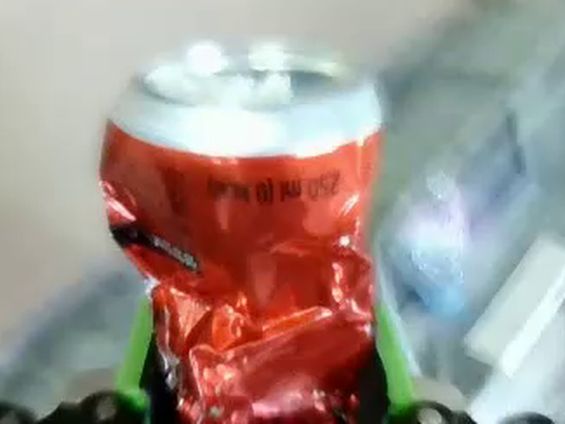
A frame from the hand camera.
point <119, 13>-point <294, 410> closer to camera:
point <294, 410>
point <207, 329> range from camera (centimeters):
13
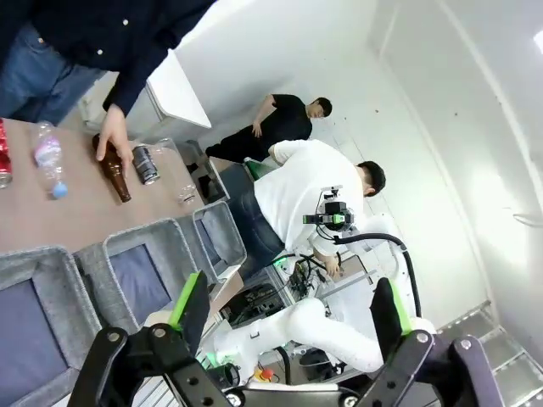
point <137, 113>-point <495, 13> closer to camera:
point <495, 13>
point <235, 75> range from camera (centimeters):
273
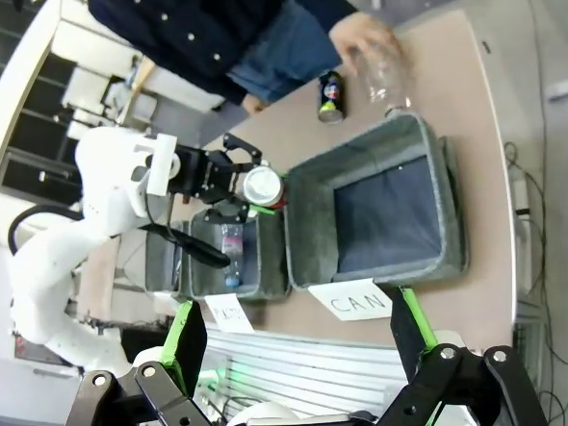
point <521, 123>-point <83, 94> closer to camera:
point <521, 123>
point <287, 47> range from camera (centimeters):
91
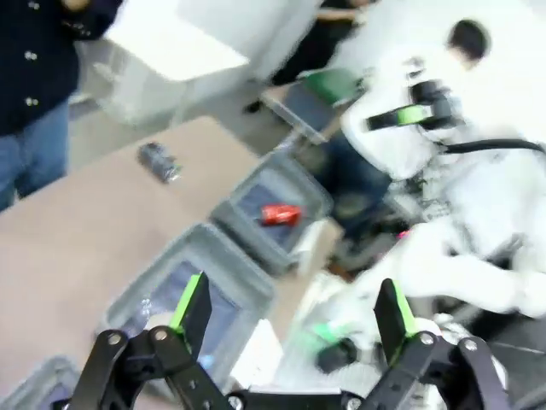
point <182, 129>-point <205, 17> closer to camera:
point <182, 129>
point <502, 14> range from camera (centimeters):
202
